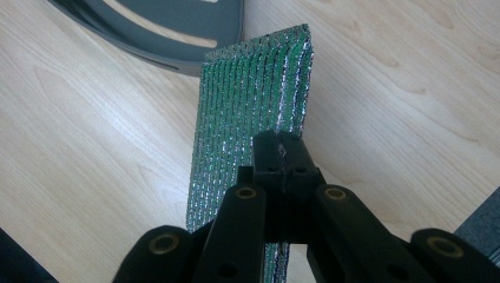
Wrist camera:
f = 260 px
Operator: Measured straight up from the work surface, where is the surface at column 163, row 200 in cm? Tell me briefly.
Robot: Its height is 0.0 cm.
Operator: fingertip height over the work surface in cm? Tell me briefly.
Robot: I'd estimate 11.5 cm.
